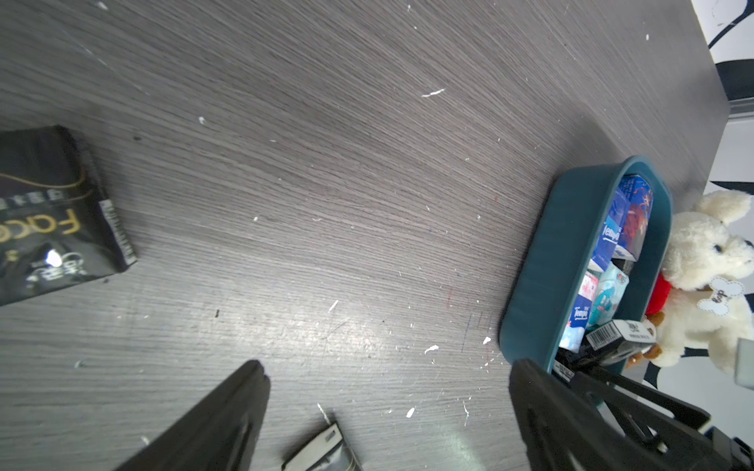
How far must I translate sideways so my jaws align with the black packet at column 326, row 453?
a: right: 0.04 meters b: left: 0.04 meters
b: left: 0.04 meters
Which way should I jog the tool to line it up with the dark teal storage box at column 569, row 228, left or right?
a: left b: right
b: right
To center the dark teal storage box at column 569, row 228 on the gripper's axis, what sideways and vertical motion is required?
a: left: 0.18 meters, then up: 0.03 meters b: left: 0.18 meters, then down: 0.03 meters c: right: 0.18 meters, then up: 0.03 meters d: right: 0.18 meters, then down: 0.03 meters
d: right: 0.18 meters, then down: 0.03 meters
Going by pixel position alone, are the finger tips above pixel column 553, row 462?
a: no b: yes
b: yes
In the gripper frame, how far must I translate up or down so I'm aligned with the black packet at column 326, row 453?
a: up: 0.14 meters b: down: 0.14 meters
b: down: 0.14 meters
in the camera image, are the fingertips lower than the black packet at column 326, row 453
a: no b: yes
a: no
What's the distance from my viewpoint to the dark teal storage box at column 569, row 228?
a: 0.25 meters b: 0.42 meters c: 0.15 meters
a: 0.25 meters
